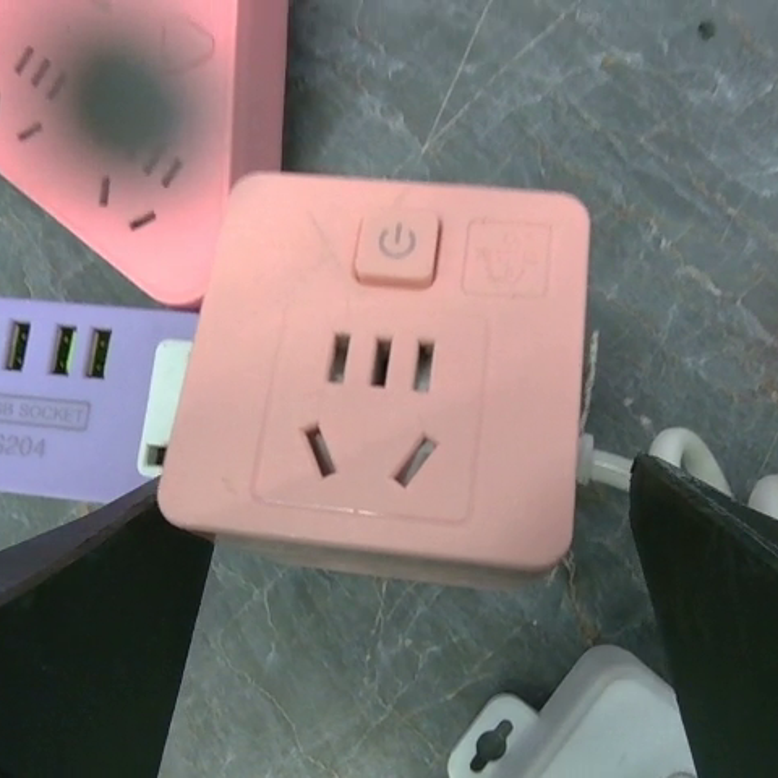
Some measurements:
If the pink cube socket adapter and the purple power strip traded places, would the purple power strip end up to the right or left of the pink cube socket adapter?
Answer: Right
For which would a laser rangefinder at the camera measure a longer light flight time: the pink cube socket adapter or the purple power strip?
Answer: The purple power strip
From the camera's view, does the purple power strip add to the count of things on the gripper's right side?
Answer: No
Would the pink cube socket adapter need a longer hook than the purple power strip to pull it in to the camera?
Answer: No
